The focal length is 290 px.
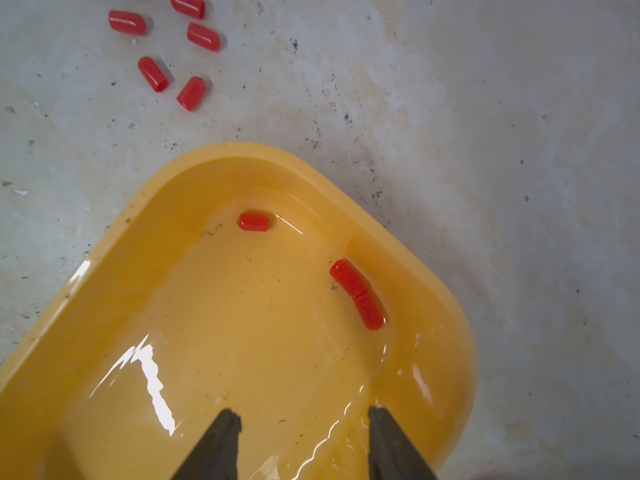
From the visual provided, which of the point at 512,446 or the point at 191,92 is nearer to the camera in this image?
the point at 191,92

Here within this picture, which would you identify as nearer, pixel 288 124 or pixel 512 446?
pixel 288 124

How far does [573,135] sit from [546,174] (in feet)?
0.106

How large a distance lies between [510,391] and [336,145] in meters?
0.196

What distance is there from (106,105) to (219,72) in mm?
69

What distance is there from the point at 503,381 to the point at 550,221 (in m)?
0.108

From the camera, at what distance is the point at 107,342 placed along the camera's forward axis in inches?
6.10

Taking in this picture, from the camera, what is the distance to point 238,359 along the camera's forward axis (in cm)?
17.7

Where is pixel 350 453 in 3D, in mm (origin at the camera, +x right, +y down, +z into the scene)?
(19, 127, 183)

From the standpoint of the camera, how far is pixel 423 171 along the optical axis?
195 mm

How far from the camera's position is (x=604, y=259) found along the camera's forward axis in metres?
0.215

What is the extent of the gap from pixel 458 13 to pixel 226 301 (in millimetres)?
228

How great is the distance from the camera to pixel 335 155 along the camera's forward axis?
18.6 centimetres

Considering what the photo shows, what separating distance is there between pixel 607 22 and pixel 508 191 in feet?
0.424

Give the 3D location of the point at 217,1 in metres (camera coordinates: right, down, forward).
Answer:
(-0.062, -0.134, 0.175)

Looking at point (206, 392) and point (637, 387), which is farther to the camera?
point (637, 387)

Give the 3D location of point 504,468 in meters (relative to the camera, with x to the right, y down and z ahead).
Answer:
(0.128, 0.148, 0.205)

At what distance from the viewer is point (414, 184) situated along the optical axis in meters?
0.194

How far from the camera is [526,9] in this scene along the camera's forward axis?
205mm

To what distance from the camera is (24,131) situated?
16.0 centimetres

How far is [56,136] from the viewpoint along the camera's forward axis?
6.41 inches
